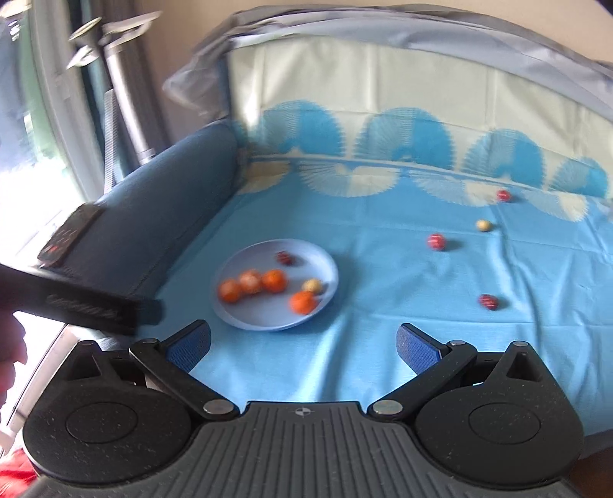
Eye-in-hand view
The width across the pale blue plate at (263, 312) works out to 19.6 cm.
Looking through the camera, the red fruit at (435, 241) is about 47.3 cm away.
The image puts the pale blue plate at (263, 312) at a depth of 41.4 cm.
